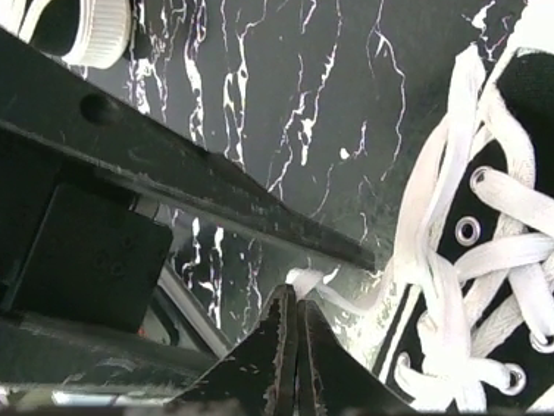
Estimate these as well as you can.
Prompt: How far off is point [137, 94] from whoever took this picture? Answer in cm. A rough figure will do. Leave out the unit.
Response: 49

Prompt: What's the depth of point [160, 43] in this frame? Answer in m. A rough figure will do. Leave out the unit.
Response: 0.44

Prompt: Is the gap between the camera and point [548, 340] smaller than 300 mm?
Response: Yes.

